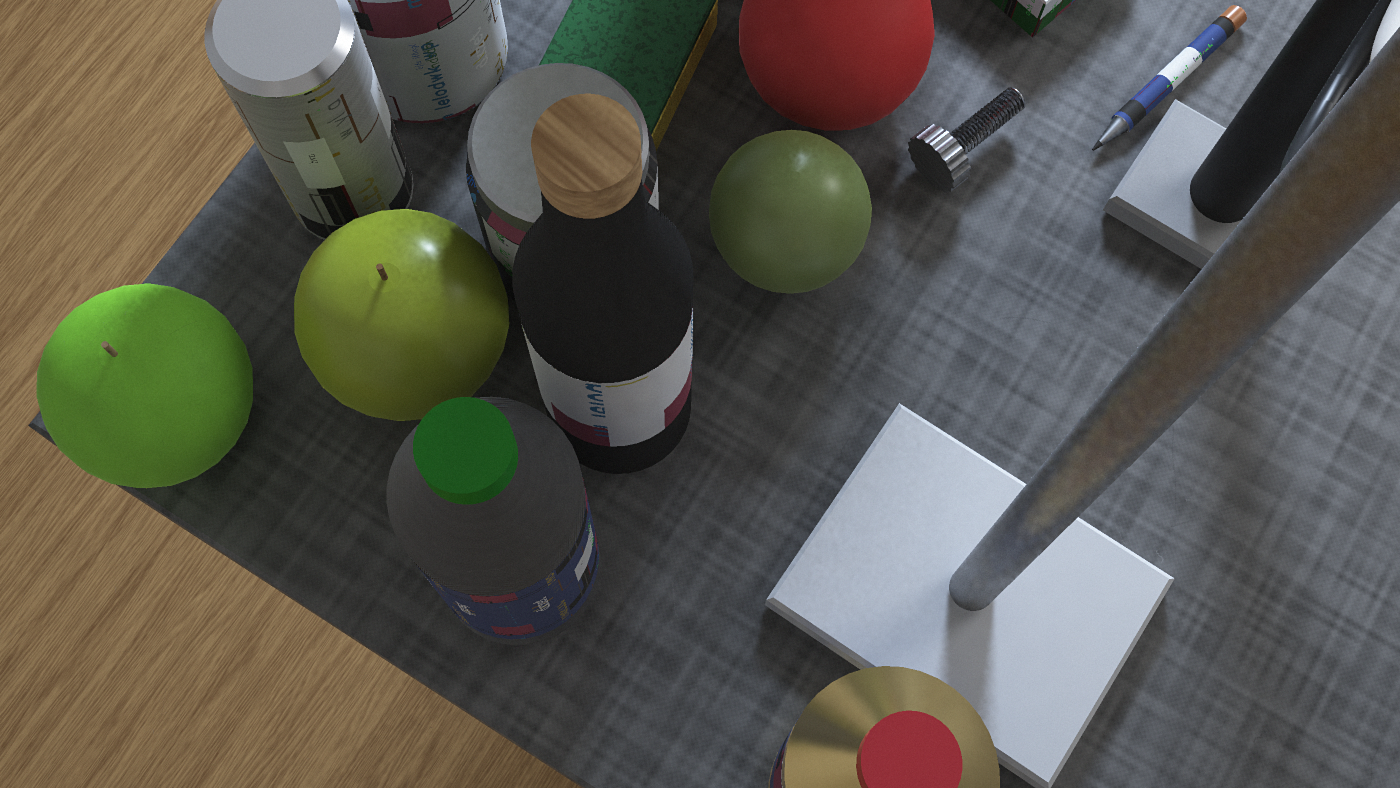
(1) What would you say the width of the ball is in millimetres?
Solution: approx. 65 mm
(2) Kindly provide the distance between the ball near 790,211 and the can near 311,106. (Unit: millimetres)
Solution: approx. 184 mm
(3) Which one is closer up, the pen or the can near 311,106?
Solution: the can
(4) If you measured from the camera, would the ball or the bottle near 497,517 be closer?
Solution: the bottle
